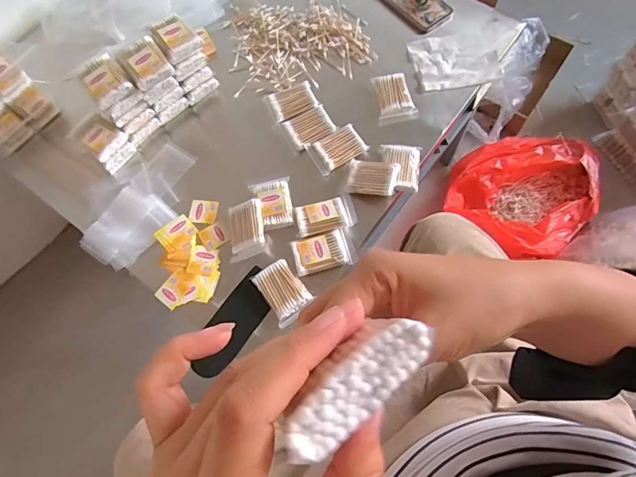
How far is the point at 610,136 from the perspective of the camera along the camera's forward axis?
1086 millimetres

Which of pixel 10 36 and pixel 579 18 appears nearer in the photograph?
pixel 10 36

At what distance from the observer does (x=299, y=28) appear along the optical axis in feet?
2.481

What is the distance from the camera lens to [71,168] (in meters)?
0.793

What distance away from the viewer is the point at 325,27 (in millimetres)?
755

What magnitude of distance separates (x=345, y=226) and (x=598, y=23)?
1.165 m

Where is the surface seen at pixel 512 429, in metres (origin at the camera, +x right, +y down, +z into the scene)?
(0.150, 0.148, 0.316)

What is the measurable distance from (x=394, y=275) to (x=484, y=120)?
113.4 cm

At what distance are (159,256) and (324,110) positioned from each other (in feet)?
1.162

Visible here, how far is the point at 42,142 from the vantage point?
742 millimetres

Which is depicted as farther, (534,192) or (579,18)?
(579,18)

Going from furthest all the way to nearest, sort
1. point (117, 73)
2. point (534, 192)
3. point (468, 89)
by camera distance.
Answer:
point (534, 192) > point (468, 89) > point (117, 73)

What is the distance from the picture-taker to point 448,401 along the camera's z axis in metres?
0.405

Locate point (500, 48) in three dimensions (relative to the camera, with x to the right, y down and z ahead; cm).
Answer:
(33.4, -34.7, 74.9)

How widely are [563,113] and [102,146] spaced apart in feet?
3.872

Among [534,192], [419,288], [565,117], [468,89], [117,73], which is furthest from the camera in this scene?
[565,117]

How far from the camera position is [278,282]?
1.954ft

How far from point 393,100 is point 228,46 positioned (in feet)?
1.065

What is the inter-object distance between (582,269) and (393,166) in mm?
429

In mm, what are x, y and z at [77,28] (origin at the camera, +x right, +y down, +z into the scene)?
(-447, -391, 784)

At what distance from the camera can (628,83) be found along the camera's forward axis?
102.9cm

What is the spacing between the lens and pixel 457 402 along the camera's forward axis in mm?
401

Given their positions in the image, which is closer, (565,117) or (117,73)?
(117,73)
